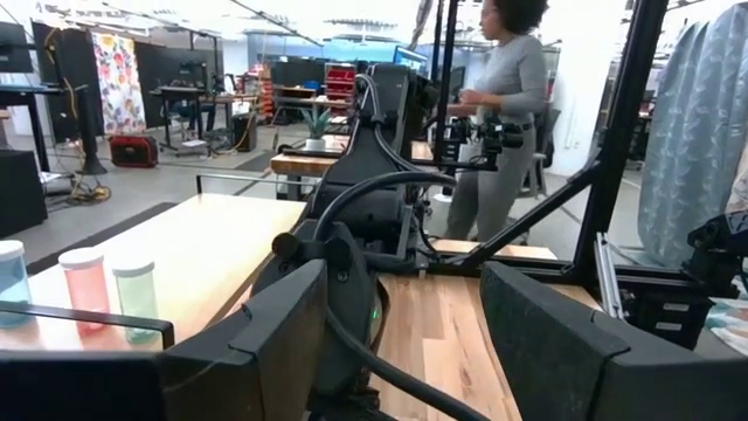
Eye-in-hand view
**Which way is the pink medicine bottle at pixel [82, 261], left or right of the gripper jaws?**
left

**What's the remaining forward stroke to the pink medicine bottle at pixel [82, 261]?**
142 millimeters

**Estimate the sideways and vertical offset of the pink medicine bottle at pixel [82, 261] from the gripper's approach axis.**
left: 220 millimeters, then down: 68 millimeters

